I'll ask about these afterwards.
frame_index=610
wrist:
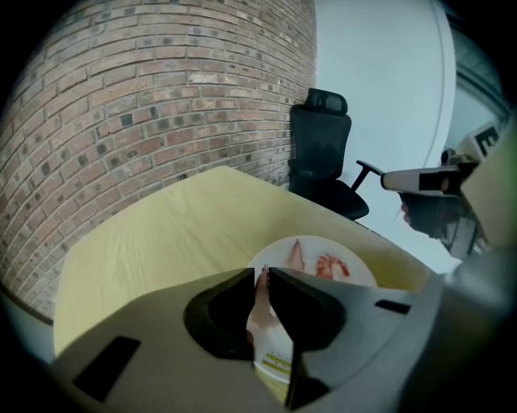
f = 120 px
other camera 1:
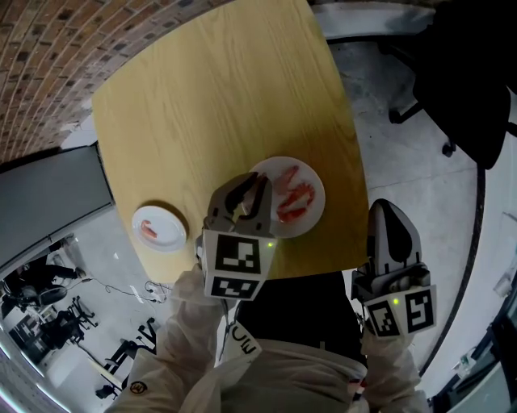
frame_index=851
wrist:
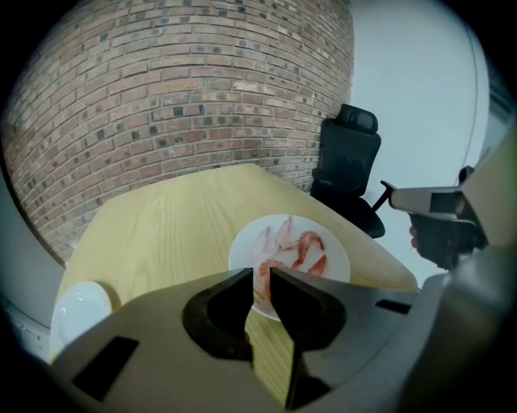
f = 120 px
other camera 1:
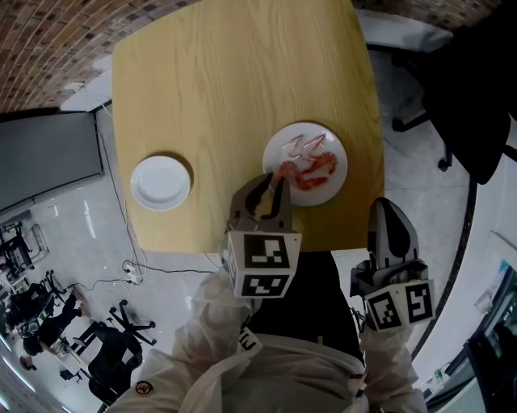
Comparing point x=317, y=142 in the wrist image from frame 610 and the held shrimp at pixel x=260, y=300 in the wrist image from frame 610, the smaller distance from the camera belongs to the held shrimp at pixel x=260, y=300 in the wrist image from frame 610.
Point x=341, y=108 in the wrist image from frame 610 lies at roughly 654 mm from the camera.
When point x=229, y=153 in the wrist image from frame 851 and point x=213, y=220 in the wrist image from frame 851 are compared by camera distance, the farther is point x=229, y=153 in the wrist image from frame 851.
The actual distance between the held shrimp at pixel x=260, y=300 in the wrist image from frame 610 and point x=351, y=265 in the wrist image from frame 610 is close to 111 mm.
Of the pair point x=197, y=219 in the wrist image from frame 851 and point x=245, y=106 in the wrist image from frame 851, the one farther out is point x=245, y=106 in the wrist image from frame 851.
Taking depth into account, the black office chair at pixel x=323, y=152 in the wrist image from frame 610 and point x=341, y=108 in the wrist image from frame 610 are 387 mm apart.
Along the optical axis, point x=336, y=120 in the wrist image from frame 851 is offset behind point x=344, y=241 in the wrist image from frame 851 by 525 mm.
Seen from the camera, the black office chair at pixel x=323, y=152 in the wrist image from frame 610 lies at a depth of 840 mm.
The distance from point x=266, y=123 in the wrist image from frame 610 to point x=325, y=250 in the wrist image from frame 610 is 781 mm.
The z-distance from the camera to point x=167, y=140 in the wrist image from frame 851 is 422 mm.
